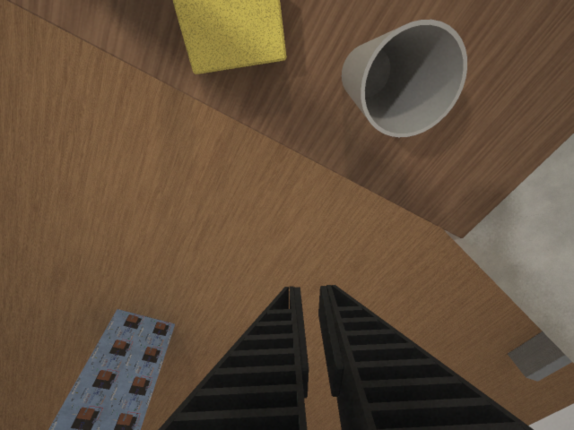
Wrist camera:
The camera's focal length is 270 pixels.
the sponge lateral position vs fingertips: Left by 50 millimetres.
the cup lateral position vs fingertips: Right by 119 millimetres.
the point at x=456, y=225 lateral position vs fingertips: Right by 263 millimetres.
